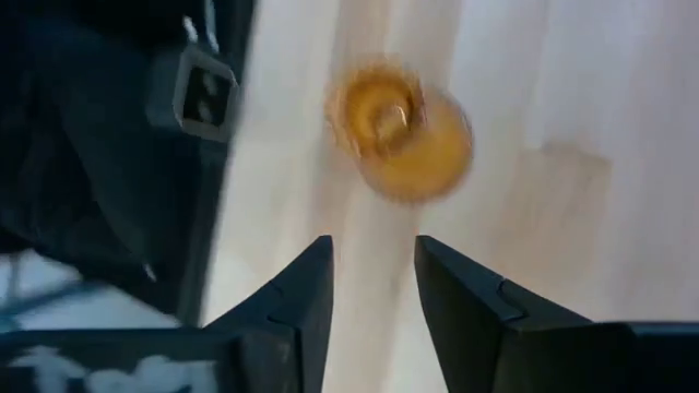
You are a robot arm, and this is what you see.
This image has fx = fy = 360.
How much further from the camera does point (236, 260) appear to be than point (505, 248)?

approximately 5.5 cm

Determine the distance from point (236, 260) to point (505, 248).

approximately 17.4 cm

Point (571, 118) — depth?

approximately 18.6 cm

Which is closest to the camera between point (198, 221) and point (618, 27)?

point (618, 27)

So is point (398, 52) further from the camera than 40 cm, would you say?

no

Tell me the distance from the viewpoint to point (328, 119).

approximately 23.0 cm

How far is point (571, 118) to point (618, 27)?

approximately 5.0 cm

